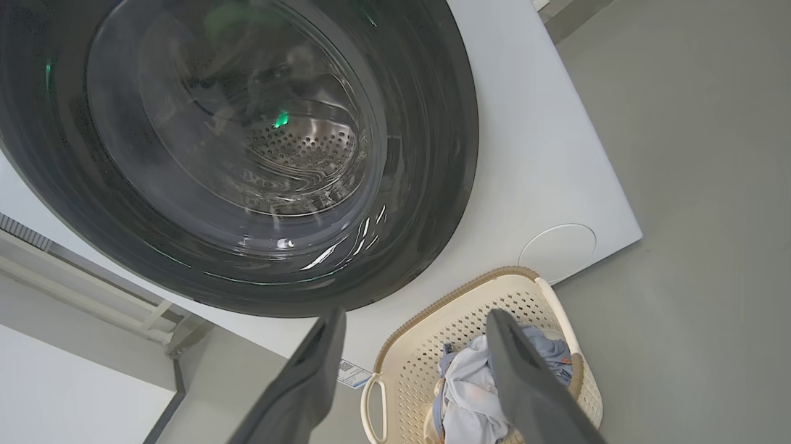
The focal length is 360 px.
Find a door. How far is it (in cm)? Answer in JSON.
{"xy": [441, 144], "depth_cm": 33.9}
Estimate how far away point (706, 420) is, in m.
0.347
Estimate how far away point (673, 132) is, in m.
0.563
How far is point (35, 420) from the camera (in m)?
1.267
